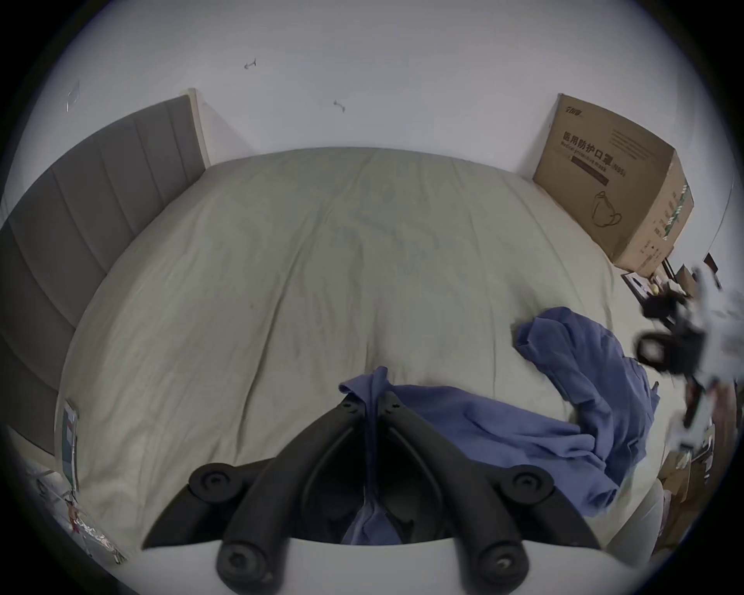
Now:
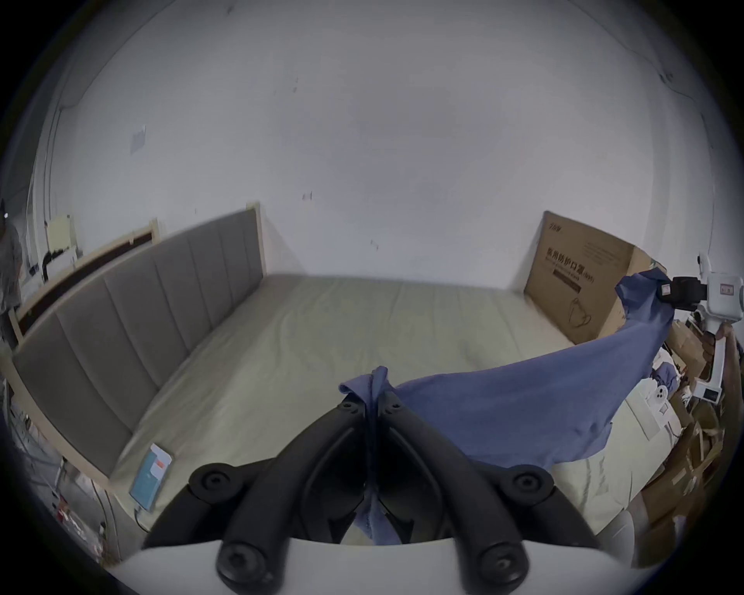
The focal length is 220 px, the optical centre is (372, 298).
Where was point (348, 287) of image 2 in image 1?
[305, 157]
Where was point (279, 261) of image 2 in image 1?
[222, 146]
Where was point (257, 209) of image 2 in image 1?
[191, 96]
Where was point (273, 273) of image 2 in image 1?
[217, 162]
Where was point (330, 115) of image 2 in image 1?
out of view
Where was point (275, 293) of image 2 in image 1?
[212, 181]
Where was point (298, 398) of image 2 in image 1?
[197, 298]
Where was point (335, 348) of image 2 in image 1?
[267, 218]
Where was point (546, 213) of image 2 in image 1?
[561, 96]
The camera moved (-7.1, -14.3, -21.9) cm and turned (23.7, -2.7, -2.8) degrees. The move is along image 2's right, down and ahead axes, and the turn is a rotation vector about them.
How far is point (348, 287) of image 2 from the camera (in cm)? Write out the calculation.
Same point in image 1: (305, 157)
Lens distortion: too large to triangulate
Depth by eye: about 99.6 cm
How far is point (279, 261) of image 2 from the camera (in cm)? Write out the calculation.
Same point in image 1: (222, 146)
Lens distortion: too large to triangulate
Depth by eye: about 108.8 cm
